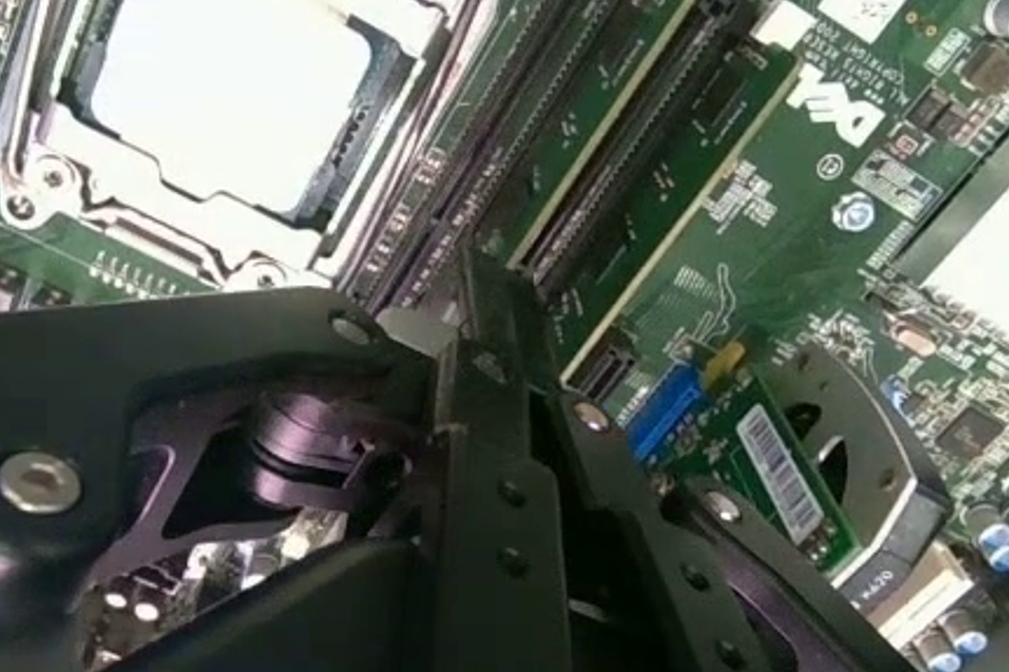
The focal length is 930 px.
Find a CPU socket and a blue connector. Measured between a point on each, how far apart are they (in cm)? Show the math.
CPU socket: at (272, 22), depth ≈ 16.5 cm
Blue connector: at (673, 396), depth ≈ 20.3 cm
Difference in the image plane ≈ 10.7 cm
Depth difference = 20.3 - 16.5 = 3.8 cm
Straight-line distance = √(difference in the image plane² + depth difference²) = √(10.7² + 3.8²) = 11.4 cm
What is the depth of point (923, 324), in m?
0.200
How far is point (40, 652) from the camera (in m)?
0.071
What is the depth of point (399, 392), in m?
0.124
